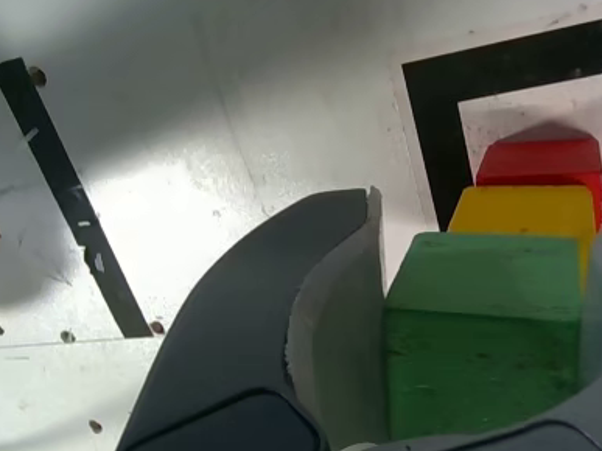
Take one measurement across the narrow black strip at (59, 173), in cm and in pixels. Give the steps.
Real size ≈ 14.8 cm
Edge pixels: (6, 63), (137, 336)
Apparent size = √((137 − 6)² + (336 − 63)²) = 303 px
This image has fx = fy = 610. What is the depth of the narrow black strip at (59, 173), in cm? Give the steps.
Depth = focal length × real size / apparent size = 610 × 14.8 / 303 = 29.8 cm
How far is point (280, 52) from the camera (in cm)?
23.9
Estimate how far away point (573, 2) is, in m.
0.20
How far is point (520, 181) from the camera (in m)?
0.20
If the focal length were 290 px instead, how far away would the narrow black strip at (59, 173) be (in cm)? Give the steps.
Depth = focal length × real size / apparent size = 290 × 14.8 / 303 = 14.2 cm
